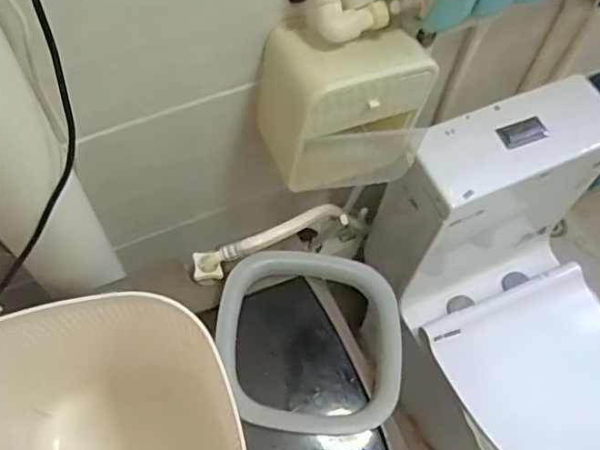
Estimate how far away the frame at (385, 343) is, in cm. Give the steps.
Endpoints: (214, 340), (402, 340)
True size: about 22.9 cm
Size in the image = 402 - 214 = 188 px
Focal length: about 580 px
Depth = focal length * true size / size in the image = 580 * 22.9 / 188 = 70.6 cm
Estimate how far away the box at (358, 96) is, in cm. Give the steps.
Endpoints: (257, 82), (435, 81)
True size: about 25.6 cm
Size in the image = sqrt((435 - 257)^2 + (82 - 81)^2) = 178 px
Depth = focal length * true size / size in the image = 580 * 25.6 / 178 = 83.4 cm
